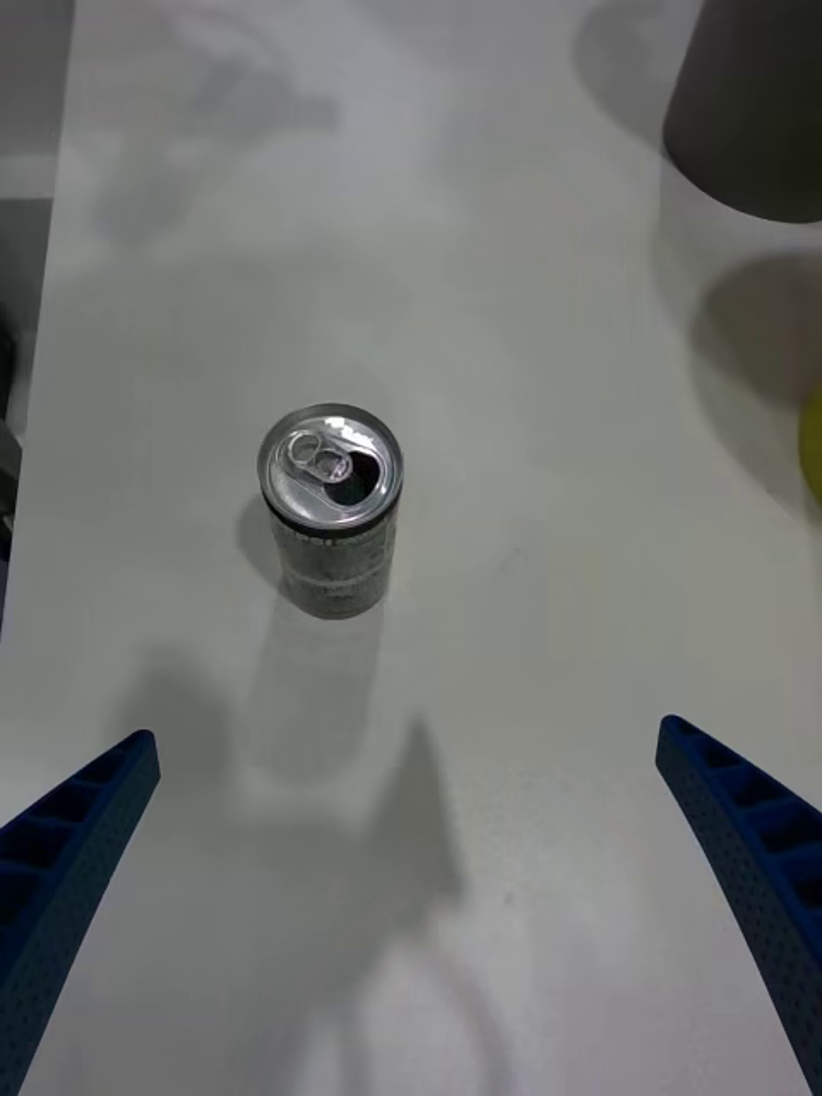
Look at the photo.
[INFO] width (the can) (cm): 5
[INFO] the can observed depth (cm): 23
